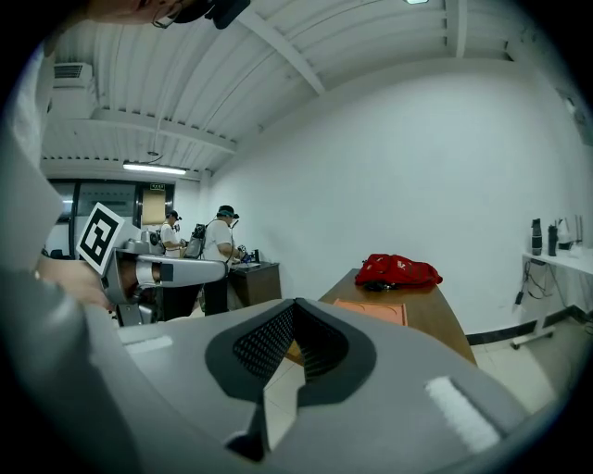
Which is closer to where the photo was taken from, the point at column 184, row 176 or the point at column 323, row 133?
Looks like the point at column 323, row 133.
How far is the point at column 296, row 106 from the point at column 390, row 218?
Best guess: 174 cm.
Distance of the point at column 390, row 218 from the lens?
Around 95 cm.
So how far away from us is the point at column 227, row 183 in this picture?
238 cm.
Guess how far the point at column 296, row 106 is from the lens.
Depth: 143 cm.
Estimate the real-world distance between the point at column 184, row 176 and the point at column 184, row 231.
About 133 cm, straight-line.
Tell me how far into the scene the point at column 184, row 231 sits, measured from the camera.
About 276 cm.
